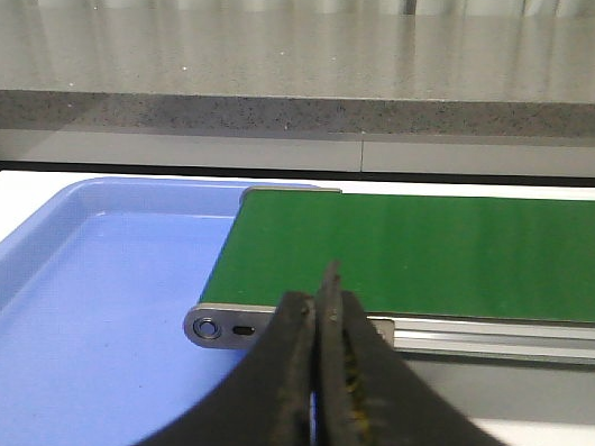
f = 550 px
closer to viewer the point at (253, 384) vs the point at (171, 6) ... the point at (253, 384)
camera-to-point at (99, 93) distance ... 0.593 meters
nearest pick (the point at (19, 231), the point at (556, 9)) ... the point at (19, 231)
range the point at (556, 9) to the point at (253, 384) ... 1.198 meters
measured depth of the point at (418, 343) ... 0.302 meters
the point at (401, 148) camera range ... 0.604 meters
